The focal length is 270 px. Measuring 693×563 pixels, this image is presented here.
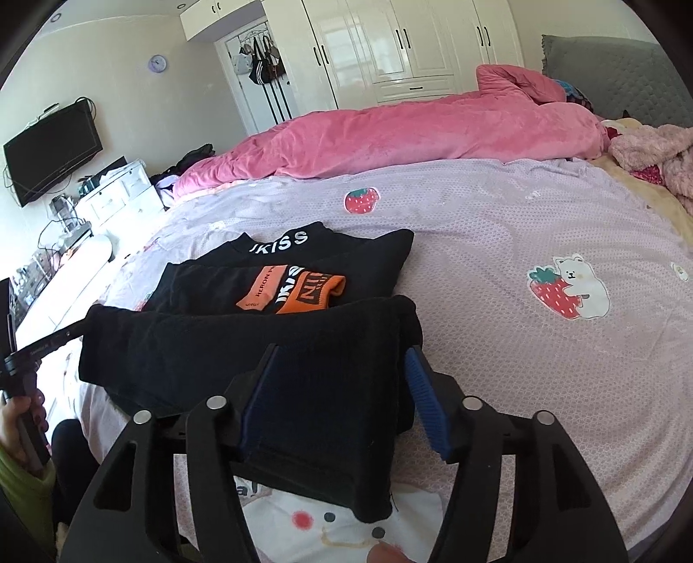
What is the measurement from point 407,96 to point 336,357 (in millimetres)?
2728

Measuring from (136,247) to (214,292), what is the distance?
0.673 meters

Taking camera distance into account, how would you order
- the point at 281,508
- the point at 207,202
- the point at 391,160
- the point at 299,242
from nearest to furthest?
the point at 281,508
the point at 299,242
the point at 391,160
the point at 207,202

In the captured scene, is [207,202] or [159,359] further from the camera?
[207,202]

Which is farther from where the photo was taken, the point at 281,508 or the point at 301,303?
the point at 301,303

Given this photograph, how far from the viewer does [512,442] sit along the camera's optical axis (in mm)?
58

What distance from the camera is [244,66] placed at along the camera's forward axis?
231.5 cm

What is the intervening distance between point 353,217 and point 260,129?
11.540ft

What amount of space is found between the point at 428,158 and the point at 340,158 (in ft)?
0.591

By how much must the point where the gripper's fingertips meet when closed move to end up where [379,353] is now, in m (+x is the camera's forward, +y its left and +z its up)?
(0.008, -0.017, 0.000)

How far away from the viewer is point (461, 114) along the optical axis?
0.408 metres

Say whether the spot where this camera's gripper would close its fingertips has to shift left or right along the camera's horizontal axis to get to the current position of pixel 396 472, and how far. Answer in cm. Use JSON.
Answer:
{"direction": "right", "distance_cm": 3.1}

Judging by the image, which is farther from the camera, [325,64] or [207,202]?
[325,64]

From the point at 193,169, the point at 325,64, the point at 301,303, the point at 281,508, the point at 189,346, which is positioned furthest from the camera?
the point at 325,64

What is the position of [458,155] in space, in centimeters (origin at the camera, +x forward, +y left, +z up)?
(43.2, -21.7, 24.7)

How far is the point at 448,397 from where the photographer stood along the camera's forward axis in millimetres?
77

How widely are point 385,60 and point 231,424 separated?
9.236ft

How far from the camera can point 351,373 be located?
0.454 feet

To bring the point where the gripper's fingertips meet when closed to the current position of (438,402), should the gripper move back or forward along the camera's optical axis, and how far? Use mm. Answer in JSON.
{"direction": "back", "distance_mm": 55}

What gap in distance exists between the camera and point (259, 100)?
2.729 m

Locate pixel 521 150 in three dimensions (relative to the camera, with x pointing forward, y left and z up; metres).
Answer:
(0.391, -0.352, 0.268)

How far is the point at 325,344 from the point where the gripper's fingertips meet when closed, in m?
0.028

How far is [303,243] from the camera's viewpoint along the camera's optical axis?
0.358 meters

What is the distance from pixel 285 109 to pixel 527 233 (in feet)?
11.495

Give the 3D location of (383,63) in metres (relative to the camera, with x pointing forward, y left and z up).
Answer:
(1.845, -0.366, 2.099)

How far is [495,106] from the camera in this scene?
0.528 meters

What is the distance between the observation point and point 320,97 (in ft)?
7.166
